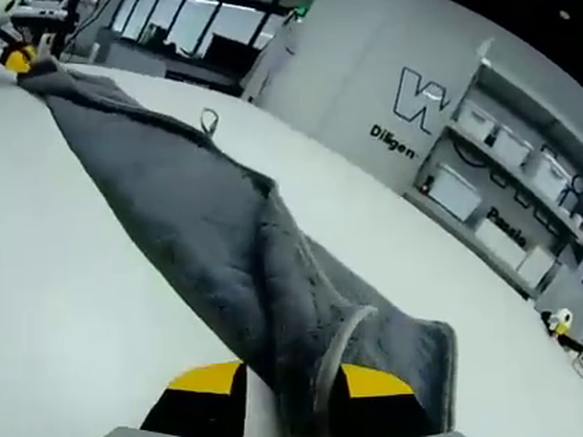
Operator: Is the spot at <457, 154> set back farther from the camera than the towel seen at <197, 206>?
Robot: yes
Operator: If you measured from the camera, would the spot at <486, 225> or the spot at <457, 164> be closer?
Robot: The spot at <486, 225> is nearer.
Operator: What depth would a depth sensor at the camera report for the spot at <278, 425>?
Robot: That's 10.6 centimeters.
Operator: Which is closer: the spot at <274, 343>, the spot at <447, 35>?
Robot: Should be the spot at <274, 343>.
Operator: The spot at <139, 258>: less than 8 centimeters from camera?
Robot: no
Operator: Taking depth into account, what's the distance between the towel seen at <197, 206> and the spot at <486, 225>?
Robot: Around 217.1 centimeters.
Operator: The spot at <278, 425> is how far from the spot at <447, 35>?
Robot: Somewhere around 301.4 centimeters.
